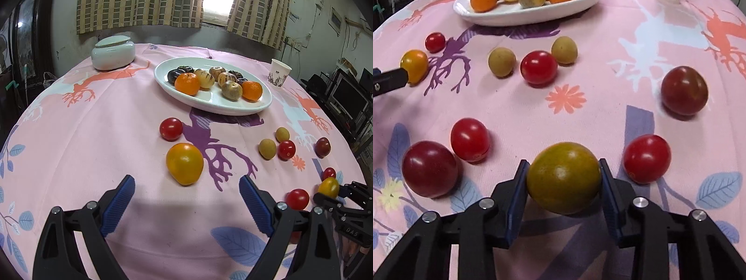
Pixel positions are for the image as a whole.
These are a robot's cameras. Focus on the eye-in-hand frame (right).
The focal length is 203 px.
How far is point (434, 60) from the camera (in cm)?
21.5
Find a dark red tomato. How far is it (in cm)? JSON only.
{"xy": [684, 90], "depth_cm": 13.0}
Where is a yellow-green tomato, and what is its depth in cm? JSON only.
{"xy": [563, 177], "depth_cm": 9.4}
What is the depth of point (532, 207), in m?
0.12
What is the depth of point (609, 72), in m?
0.18
